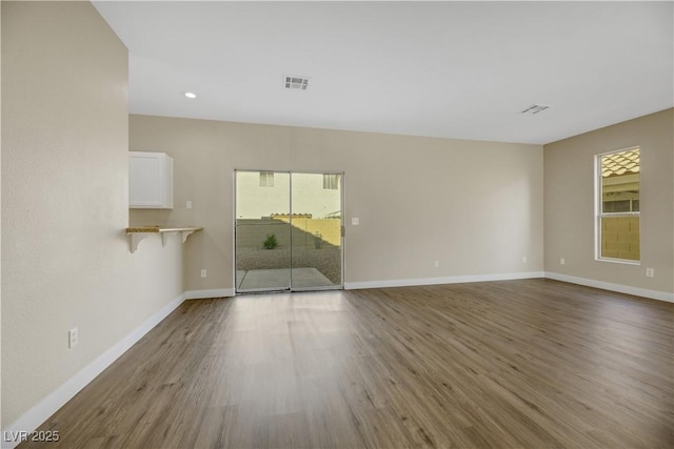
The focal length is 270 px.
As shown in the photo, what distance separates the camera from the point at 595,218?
4.77 metres

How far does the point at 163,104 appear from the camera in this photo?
3.59 m

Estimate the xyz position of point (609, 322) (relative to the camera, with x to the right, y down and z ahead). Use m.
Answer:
(3.10, 1.12, 3.04)

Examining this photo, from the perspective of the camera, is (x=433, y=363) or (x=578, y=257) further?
(x=578, y=257)

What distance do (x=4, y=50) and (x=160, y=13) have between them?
1077mm

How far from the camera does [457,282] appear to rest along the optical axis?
16.9 ft

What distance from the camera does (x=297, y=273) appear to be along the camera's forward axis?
468 cm

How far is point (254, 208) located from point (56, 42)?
9.62 ft

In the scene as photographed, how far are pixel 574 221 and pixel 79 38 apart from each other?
7.18 metres

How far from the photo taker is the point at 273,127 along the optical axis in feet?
14.4

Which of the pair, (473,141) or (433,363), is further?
(473,141)

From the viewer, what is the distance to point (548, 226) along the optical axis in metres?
5.55

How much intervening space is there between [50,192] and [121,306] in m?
1.18

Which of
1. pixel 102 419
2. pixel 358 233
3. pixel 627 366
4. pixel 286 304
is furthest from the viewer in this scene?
pixel 358 233

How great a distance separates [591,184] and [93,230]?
700 cm

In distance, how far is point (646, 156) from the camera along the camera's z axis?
407 cm

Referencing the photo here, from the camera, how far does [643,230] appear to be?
410 centimetres

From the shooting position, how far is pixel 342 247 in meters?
4.68

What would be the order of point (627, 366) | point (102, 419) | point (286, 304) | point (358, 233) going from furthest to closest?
point (358, 233)
point (286, 304)
point (627, 366)
point (102, 419)

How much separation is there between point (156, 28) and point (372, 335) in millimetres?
3340

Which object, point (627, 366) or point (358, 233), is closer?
point (627, 366)

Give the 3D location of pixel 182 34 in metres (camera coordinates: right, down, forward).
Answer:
(-1.29, -1.60, 2.24)

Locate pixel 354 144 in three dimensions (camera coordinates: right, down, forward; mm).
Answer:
(307, -1415, 4723)
